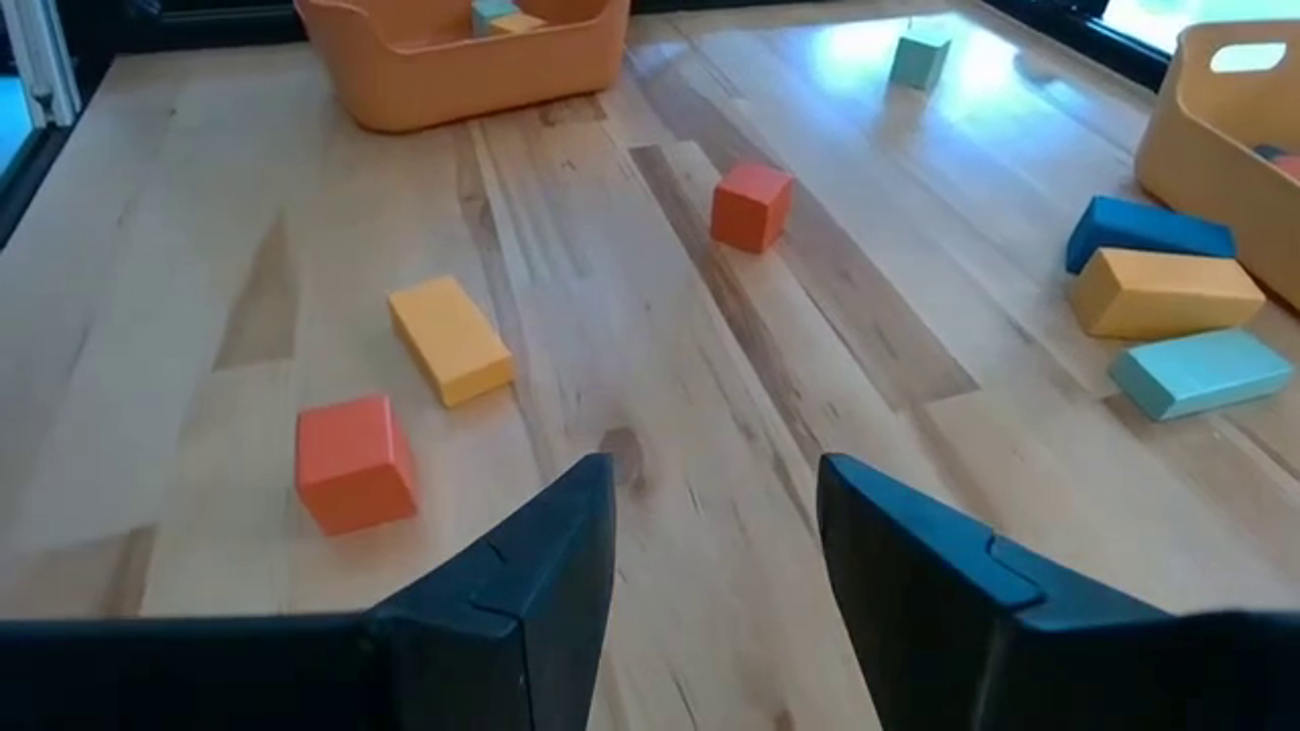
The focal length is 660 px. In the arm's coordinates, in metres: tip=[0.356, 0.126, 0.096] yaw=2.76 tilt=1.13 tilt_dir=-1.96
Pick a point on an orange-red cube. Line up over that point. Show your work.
Orange-red cube: pixel (358, 461)
Spot straight below the gripper: (698, 700)
Gap right in the image ≈ -0.104 m
Gap up in the image ≈ 0.057 m
Image right, in the arm's axes = (cos(yaw), sin(yaw)) = (cos(2.76), sin(2.76)) = (-0.928, 0.372)
Image up, in the arm's axes = (-sin(yaw), cos(yaw)) = (-0.372, -0.928)
Move = gap right × image right + gap up × image up = -0.104 × (-0.928, 0.372) + 0.057 × (-0.372, -0.928) = (0.075, -0.092) m
Target = tip + move = (0.356, 0.126) + (0.075, -0.092) = (0.431, 0.034) m
Distance to move = √(0.075² + (-0.092)²) = 0.119 m
Lined up already (within 0.02 m)? 0.119 ≥ 0.02, so no
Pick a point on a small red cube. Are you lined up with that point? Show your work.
Small red cube: pixel (752, 208)
Spot straight below the gripper: (698, 700)
Gap right in the image ≈ 0.032 m
Gap up in the image ≈ 0.212 m
Image right, in the arm's axes = (cos(yaw), sin(yaw)) = (cos(2.76), sin(2.76)) = (-0.928, 0.372)
Image up, in the arm's axes = (-sin(yaw), cos(yaw)) = (-0.372, -0.928)
Move = gap right × image right + gap up × image up = 0.032 × (-0.928, 0.372) + 0.212 × (-0.372, -0.928) = (-0.109, -0.185) m
Target = tip + move = (0.356, 0.126) + (-0.109, -0.185) = (0.247, -0.059) m
Distance to move = √((-0.109)² + (-0.185)²) = 0.215 m
Lined up (within 0.02 m)? 0.215 ≥ 0.02, so no
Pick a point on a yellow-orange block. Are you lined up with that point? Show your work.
Yellow-orange block: pixel (449, 340)
Spot straight below the gripper: (698, 700)
Gap right in the image ≈ -0.094 m
Gap up in the image ≈ 0.128 m
Image right, in the arm's axes = (cos(yaw), sin(yaw)) = (cos(2.76), sin(2.76)) = (-0.928, 0.372)
Image up, in the arm's axes = (-sin(yaw), cos(yaw)) = (-0.372, -0.928)
Move = gap right × image right + gap up × image up = -0.094 × (-0.928, 0.372) + 0.128 × (-0.372, -0.928) = (0.040, -0.154) m
Target = tip + move = (0.356, 0.126) + (0.040, -0.154) = (0.396, -0.028) m
Distance to move = √(0.040² + (-0.154)²) = 0.159 m
Lined up (within 0.02 m)? 0.159 ≥ 0.02, so no
